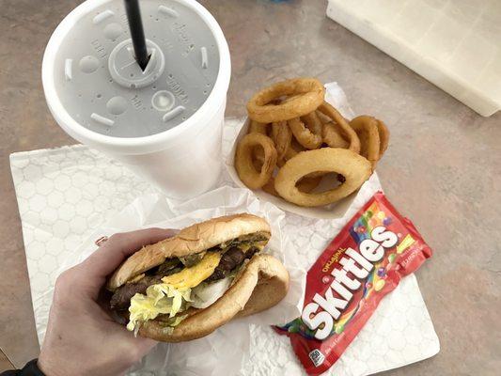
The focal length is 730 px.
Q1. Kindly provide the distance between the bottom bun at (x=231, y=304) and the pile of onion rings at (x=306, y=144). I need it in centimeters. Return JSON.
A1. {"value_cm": 18.3}

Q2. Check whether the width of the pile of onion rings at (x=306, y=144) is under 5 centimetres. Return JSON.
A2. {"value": false}

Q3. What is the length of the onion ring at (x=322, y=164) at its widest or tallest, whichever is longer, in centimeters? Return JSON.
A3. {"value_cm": 7.6}

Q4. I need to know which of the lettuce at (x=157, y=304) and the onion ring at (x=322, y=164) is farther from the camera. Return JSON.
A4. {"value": "onion ring"}

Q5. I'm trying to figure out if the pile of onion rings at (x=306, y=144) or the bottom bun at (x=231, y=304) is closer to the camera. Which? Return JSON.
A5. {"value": "bottom bun"}

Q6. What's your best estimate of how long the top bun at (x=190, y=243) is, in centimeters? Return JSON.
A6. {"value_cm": 10.1}

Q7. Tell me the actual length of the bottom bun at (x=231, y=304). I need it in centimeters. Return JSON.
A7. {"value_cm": 10.0}

